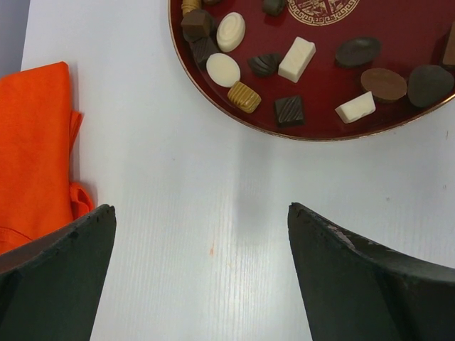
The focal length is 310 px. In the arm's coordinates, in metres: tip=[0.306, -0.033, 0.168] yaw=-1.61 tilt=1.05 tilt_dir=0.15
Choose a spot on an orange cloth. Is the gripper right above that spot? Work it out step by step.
Orange cloth: pixel (18, 200)
Spot straight below the gripper: (251, 211)
Error right in the image: about -0.267 m
Error up in the image: about 0.014 m
Image right, in the arm's axes = (cos(yaw), sin(yaw)) = (cos(-1.61), sin(-1.61)) = (-0.039, -0.999)
Image up, in the arm's axes = (-sin(yaw), cos(yaw)) = (0.999, -0.039)
Move = error right * image right + error up * image up = -0.267 * (-0.039, -0.999) + 0.014 * (0.999, -0.039) = (0.024, 0.266) m
Goal = tip + move = (0.306, -0.033) + (0.024, 0.266) = (0.330, 0.233) m
Distance to move = sqrt(0.024^2 + 0.266^2) = 0.267 m
Lined up (within 0.02 m)? 0.267 >= 0.02, so no
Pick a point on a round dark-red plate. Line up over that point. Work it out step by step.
Round dark-red plate: pixel (407, 23)
Spot straight below the gripper: (251, 211)
Error right in the image: about 0.145 m
Error up in the image: about 0.164 m
Image right, in the arm's axes = (cos(yaw), sin(yaw)) = (cos(-1.61), sin(-1.61)) = (-0.039, -0.999)
Image up, in the arm's axes = (-sin(yaw), cos(yaw)) = (0.999, -0.039)
Move = error right * image right + error up * image up = 0.145 * (-0.039, -0.999) + 0.164 * (0.999, -0.039) = (0.158, -0.151) m
Goal = tip + move = (0.306, -0.033) + (0.158, -0.151) = (0.464, -0.184) m
Distance to move = sqrt(0.158^2 + (-0.151)^2) = 0.219 m
Lined up before moving (within 0.02 m)? 0.219 >= 0.02, so no
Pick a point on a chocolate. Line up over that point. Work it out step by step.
Chocolate: pixel (431, 84)
Spot straight below the gripper: (251, 211)
Error right in the image: about 0.151 m
Error up in the image: about 0.099 m
Image right, in the arm's axes = (cos(yaw), sin(yaw)) = (cos(-1.61), sin(-1.61)) = (-0.039, -0.999)
Image up, in the arm's axes = (-sin(yaw), cos(yaw)) = (0.999, -0.039)
Move = error right * image right + error up * image up = 0.151 * (-0.039, -0.999) + 0.099 * (0.999, -0.039) = (0.093, -0.155) m
Goal = tip + move = (0.306, -0.033) + (0.093, -0.155) = (0.399, -0.188) m
Distance to move = sqrt(0.093^2 + (-0.155)^2) = 0.181 m
Lined up before moving (within 0.02 m)? 0.181 >= 0.02, so no
